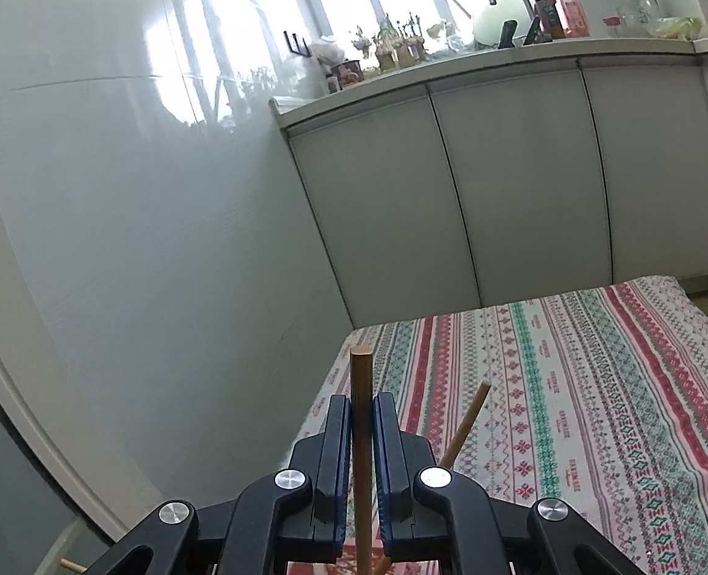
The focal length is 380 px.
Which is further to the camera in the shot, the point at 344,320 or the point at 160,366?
the point at 344,320

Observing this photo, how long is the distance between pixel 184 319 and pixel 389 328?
0.348 meters

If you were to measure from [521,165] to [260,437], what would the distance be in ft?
2.855

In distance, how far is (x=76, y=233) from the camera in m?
0.396

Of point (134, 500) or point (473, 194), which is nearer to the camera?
point (134, 500)

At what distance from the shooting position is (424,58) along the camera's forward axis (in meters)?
1.314

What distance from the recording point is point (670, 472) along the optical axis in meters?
0.222

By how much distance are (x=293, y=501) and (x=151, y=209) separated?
578 millimetres

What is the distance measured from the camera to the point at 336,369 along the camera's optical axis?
58.3 cm

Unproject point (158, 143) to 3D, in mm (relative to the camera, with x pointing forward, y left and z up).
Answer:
(555, 336, 251)

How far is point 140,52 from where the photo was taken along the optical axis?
50.9cm

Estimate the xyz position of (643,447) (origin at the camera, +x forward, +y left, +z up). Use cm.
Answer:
(26.3, -28.2, -15.2)

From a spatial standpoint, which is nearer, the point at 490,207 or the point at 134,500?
the point at 134,500

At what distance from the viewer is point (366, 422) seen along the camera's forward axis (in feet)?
0.369

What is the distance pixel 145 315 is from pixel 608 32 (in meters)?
1.727

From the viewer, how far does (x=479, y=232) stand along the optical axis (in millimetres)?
962

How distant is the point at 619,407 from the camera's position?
32.3 cm

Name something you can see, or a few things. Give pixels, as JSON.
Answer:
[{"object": "wooden chopstick", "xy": [360, 461]}]
